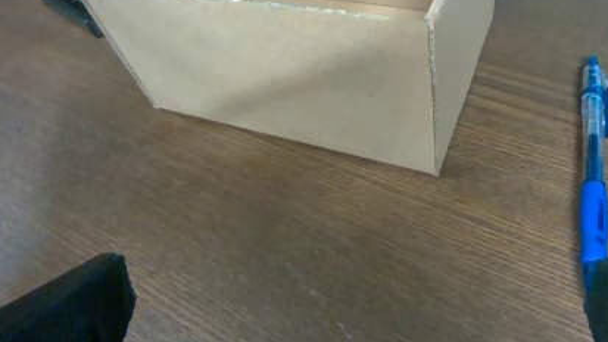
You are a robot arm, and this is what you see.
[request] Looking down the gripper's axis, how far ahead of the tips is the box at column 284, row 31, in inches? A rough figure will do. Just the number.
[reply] 5
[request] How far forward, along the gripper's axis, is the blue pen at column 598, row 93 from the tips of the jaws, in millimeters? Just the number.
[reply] 167
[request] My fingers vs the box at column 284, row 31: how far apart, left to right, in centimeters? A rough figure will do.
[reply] left by 3
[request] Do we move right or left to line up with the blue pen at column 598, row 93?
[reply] right
